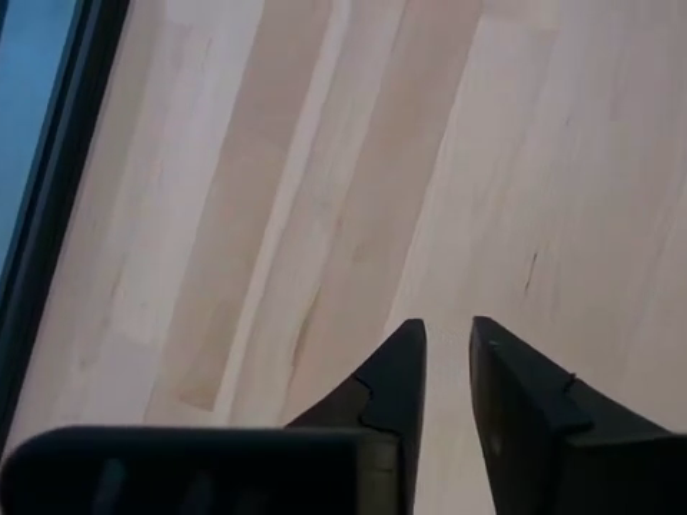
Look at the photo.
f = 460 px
how far ahead along the gripper direction is the black frame rail located at x=95, y=33
[cm] Just the number. 24.3
Left or right of the claw is the black frame rail located at x=95, y=33? left
In the eye-in-hand camera, how far vertically is the black frame rail located at x=95, y=33 from the gripper's approach line? [cm] Just the number. Count up as positive. 9.4
